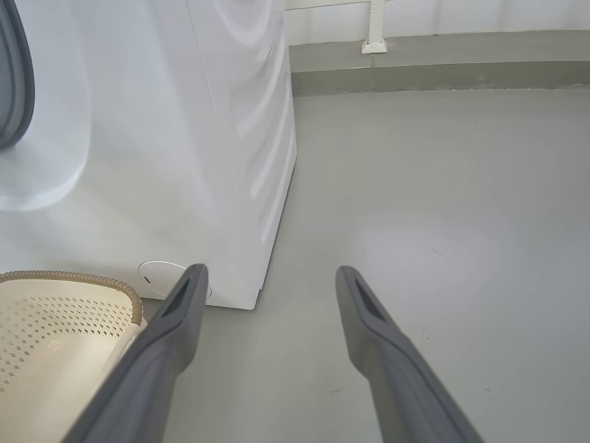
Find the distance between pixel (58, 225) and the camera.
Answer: About 37.4cm
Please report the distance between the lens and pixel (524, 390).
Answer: About 38.2cm
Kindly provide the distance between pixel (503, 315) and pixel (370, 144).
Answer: About 43.3cm
